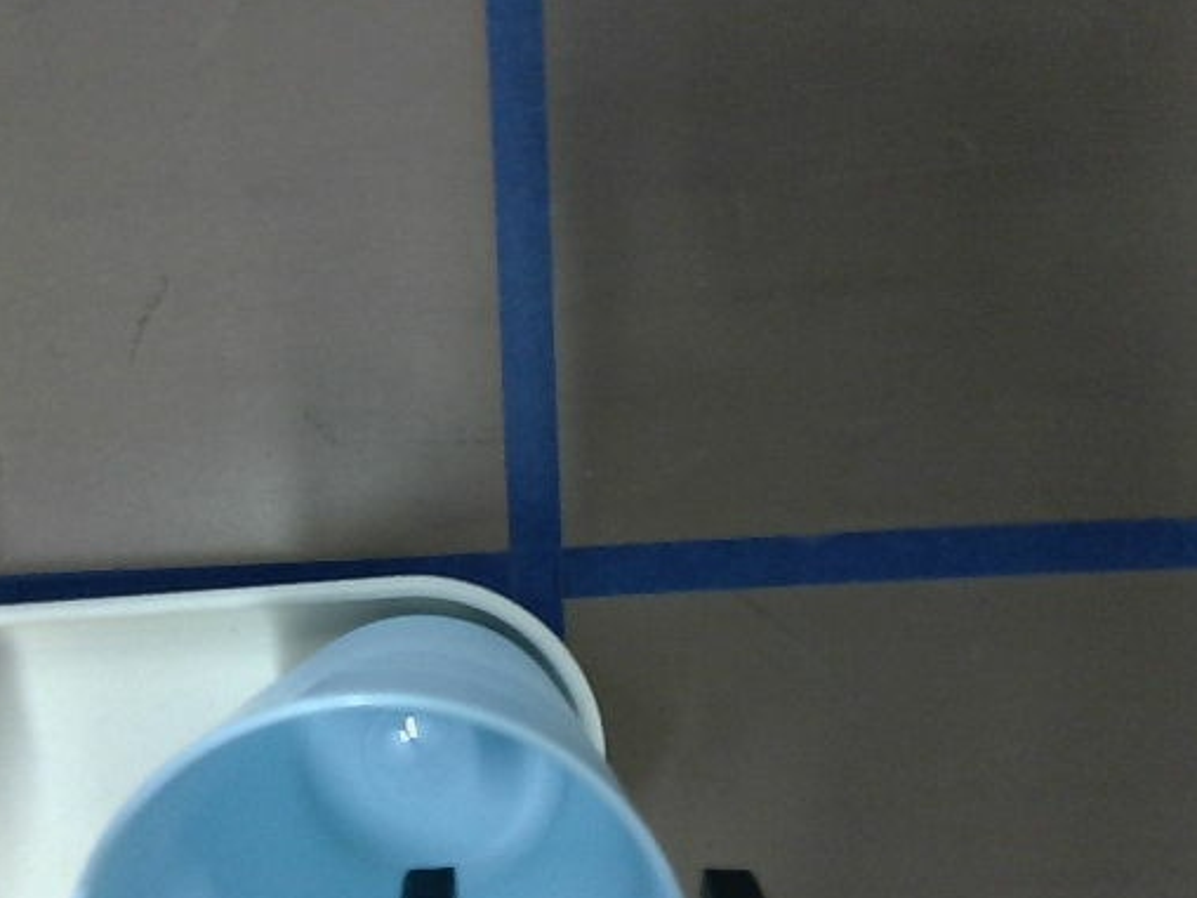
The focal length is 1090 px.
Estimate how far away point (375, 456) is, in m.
0.20
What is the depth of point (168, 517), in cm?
20.6
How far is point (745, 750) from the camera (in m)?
0.21
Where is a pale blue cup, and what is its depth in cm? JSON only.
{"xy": [418, 743], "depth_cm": 21.2}
